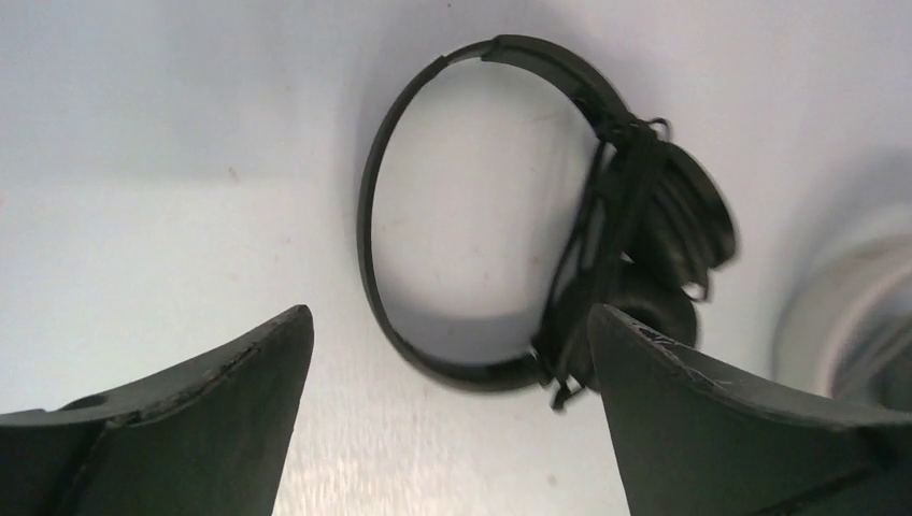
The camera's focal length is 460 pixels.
Question: Please work out how wide the bulkier black headset is. (Unit: centimetres) Round it. Format: JSON
Answer: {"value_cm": 17}

Question: Depth of the bulkier black headset from the viewer? (Unit: centimetres) Round it. Format: JSON
Answer: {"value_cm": 19}

